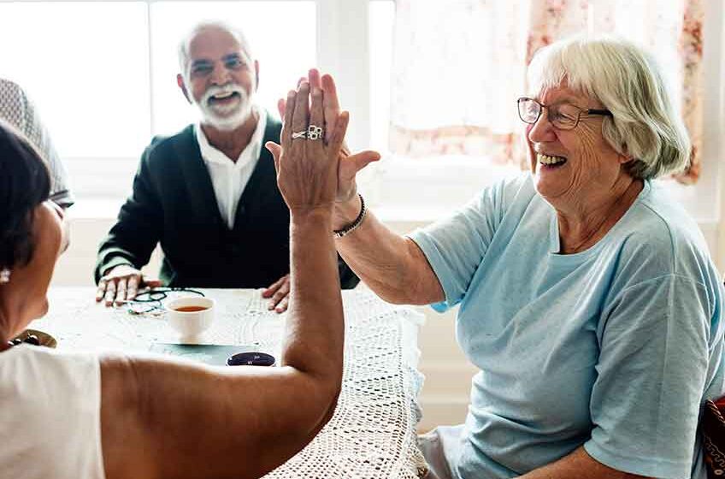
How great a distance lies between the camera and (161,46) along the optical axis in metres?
3.15

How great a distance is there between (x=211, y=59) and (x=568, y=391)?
5.24 feet

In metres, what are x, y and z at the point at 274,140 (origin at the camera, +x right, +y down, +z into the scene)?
(-0.26, -0.30, 2.60)

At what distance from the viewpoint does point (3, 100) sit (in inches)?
101

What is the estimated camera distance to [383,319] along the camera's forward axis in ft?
6.25

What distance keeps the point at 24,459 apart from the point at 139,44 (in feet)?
8.41

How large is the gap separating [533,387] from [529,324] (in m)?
0.11

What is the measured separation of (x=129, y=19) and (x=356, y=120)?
93 cm

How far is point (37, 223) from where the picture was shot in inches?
35.1

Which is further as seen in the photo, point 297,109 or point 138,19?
point 138,19

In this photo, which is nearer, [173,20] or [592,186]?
[592,186]

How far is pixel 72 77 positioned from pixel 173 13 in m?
0.48

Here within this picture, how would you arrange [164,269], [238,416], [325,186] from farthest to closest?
[164,269] → [325,186] → [238,416]

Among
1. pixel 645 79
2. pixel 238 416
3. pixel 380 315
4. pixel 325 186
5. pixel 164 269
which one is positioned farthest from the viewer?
pixel 164 269

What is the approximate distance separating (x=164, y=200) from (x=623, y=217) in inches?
58.8

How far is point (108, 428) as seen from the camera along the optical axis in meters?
0.89

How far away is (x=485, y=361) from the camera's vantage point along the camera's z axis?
1.64 meters

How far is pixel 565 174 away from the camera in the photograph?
154 cm

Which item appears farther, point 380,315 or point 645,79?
point 380,315

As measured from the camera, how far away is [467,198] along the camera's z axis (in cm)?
312

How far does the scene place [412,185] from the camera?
314 cm

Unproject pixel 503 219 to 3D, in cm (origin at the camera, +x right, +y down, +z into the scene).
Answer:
(28, -4, 171)

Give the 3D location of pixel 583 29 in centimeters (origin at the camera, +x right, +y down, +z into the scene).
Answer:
(71, -67, 277)
